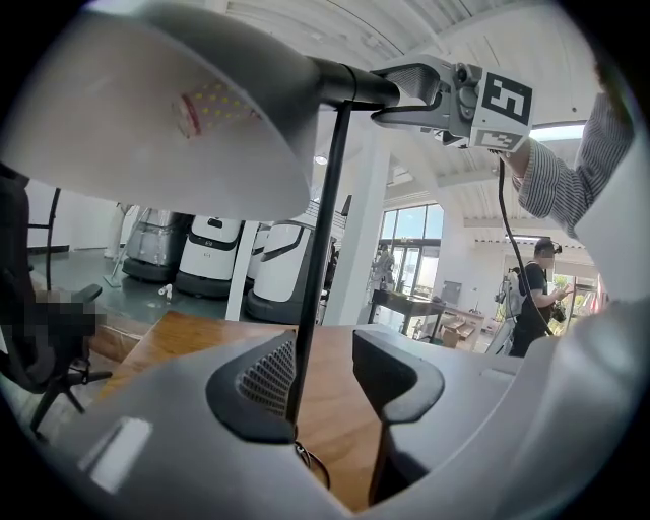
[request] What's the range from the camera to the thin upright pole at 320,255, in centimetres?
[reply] It's 10.1 centimetres away.
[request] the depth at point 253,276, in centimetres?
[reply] That's 203.5 centimetres.
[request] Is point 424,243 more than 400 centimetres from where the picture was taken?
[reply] Yes
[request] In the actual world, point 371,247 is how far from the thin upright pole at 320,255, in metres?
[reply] 1.273 metres or so.
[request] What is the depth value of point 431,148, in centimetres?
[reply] It's 164.7 centimetres away.
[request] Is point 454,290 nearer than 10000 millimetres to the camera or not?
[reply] Yes
